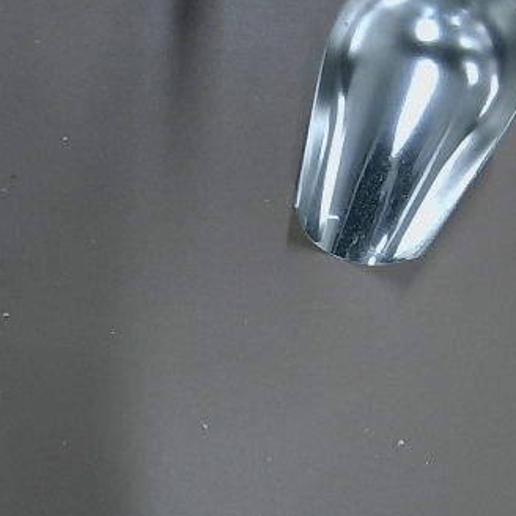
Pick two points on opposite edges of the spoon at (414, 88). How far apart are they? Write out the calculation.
True size ≈ 9.4 cm
Edge pixels: (323, 63), (514, 117)
Size in the image = √((514 − 323)² + (117 − 63)²) = 198 px
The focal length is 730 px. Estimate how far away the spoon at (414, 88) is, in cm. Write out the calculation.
Depth = focal length × true size / size in the image = 730 × 9.4 / 198 = 34.7 cm
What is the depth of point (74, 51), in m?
0.378
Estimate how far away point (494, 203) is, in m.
0.383
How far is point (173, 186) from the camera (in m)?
0.378
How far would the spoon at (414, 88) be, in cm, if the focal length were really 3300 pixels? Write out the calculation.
Depth = focal length × true size / size in the image = 3300 × 9.4 / 198 = 156.7 cm
